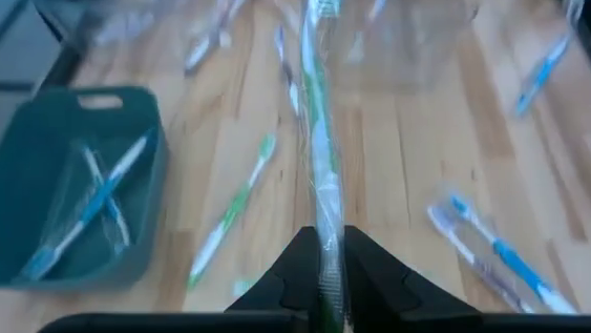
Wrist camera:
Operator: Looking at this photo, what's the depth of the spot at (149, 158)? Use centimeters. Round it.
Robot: It's about 40 cm away.
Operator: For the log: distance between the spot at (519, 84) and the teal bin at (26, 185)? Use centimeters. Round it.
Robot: It comes to 59 cm.
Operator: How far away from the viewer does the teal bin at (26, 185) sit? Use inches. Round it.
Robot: The camera is 14 in from the teal bin at (26, 185).
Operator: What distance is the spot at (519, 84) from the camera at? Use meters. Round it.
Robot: The camera is 0.45 m from the spot at (519, 84).
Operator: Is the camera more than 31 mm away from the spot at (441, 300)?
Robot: yes
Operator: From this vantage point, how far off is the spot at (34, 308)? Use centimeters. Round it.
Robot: Its depth is about 32 cm.
